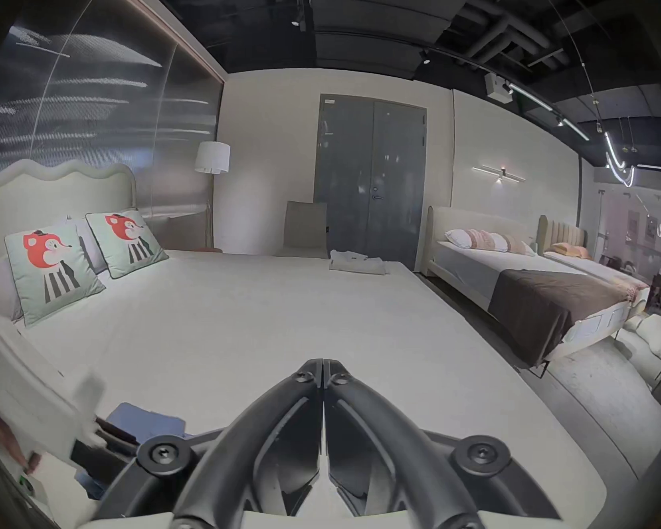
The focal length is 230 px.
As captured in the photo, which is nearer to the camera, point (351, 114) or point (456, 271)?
point (456, 271)

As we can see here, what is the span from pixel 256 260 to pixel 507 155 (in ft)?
12.803

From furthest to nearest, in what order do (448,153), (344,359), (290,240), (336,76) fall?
(448,153)
(336,76)
(290,240)
(344,359)

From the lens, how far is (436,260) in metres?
2.642

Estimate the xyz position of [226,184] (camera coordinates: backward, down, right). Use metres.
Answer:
(-2.645, -1.045, -1.349)

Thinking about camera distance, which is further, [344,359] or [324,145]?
[324,145]

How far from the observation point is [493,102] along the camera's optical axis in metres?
2.409

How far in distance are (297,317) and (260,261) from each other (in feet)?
2.209

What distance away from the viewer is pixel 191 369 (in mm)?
381

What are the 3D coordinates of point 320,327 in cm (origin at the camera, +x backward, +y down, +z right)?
(-60.6, 17.4, -2.8)

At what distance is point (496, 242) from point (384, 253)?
151.4cm

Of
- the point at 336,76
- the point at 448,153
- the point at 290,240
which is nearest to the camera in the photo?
the point at 290,240

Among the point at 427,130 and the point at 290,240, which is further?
the point at 427,130

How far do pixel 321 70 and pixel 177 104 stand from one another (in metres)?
1.897

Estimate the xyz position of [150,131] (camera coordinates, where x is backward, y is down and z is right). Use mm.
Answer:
(-1331, -1156, -1568)

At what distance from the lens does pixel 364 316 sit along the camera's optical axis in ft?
2.247

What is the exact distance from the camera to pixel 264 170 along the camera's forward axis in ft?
8.710

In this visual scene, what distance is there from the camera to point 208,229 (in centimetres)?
264.9

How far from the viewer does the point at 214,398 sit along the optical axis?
325mm

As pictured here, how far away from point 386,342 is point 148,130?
7.597ft

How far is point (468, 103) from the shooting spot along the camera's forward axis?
2416 mm

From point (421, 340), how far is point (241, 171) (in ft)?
9.393

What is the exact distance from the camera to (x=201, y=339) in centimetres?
48.6
